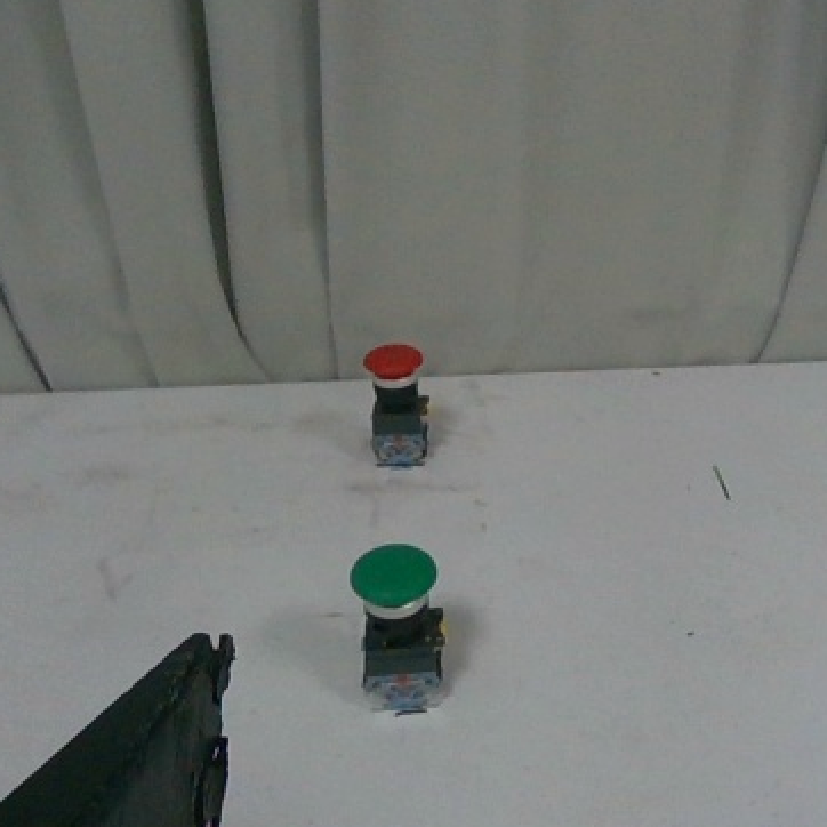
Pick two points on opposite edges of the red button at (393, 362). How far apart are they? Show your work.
Physical size: about 3.6 cm
Edge pixels: (364, 362), (421, 362)
Size in pixels = 421 - 364 = 57 px
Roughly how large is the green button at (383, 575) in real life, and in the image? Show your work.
Physical size: about 3.5 cm
Edge pixels: (352, 575), (435, 575)
Size in pixels = 435 - 352 = 83 px
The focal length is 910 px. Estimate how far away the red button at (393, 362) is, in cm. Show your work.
Depth = focal length * physical size / size in pixels = 910 * 3.6 / 57 = 57.5 cm
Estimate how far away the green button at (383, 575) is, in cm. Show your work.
Depth = focal length * physical size / size in pixels = 910 * 3.5 / 83 = 38.4 cm
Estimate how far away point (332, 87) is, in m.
0.567
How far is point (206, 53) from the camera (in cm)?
56.8
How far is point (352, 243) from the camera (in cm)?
63.1
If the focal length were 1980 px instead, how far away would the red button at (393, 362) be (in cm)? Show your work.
Depth = focal length * physical size / size in pixels = 1980 * 3.6 / 57 = 125.1 cm
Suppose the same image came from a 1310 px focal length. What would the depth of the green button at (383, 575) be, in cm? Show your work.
Depth = focal length * physical size / size in pixels = 1310 * 3.5 / 83 = 55.2 cm
